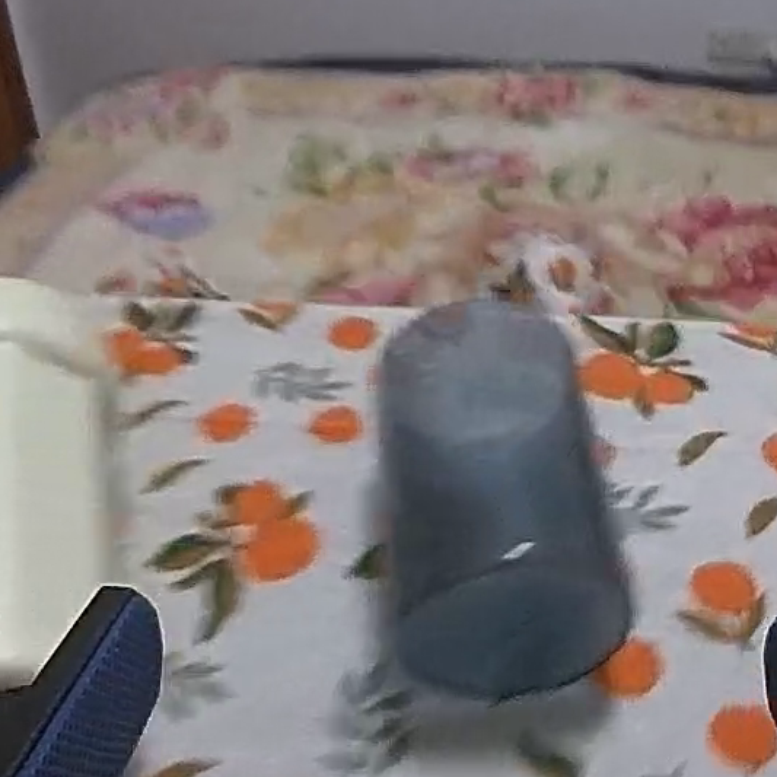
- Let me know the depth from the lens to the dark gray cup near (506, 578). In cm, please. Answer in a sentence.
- From the viewpoint of this photo, the dark gray cup near (506, 578) is 20.0 cm away.
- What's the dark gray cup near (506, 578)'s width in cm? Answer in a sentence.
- The span of the dark gray cup near (506, 578) from edge to edge is 5.5 cm.
